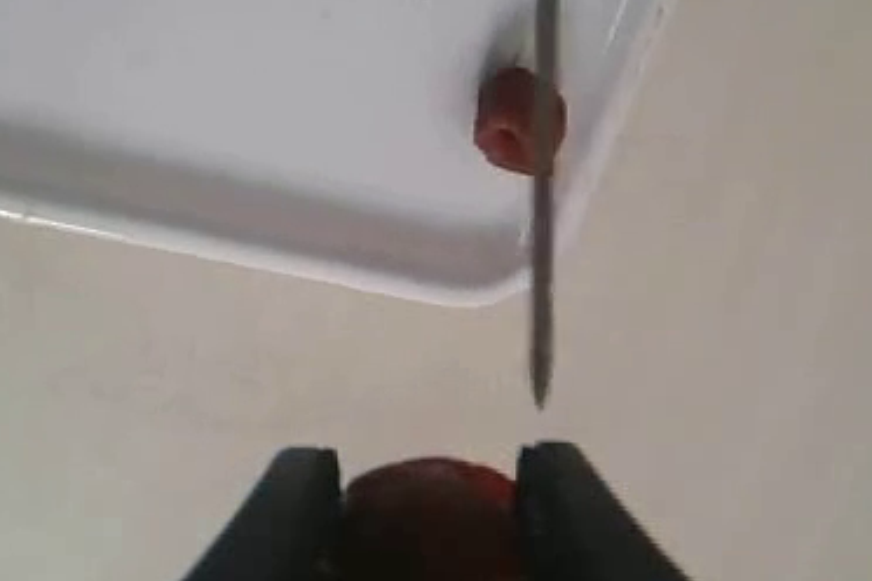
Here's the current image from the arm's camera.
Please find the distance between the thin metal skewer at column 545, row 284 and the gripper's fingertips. 8.9 inches.
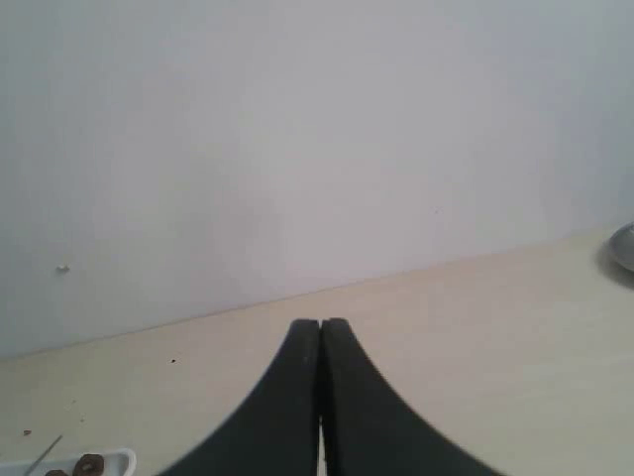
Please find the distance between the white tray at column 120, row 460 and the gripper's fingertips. 16.7 inches.
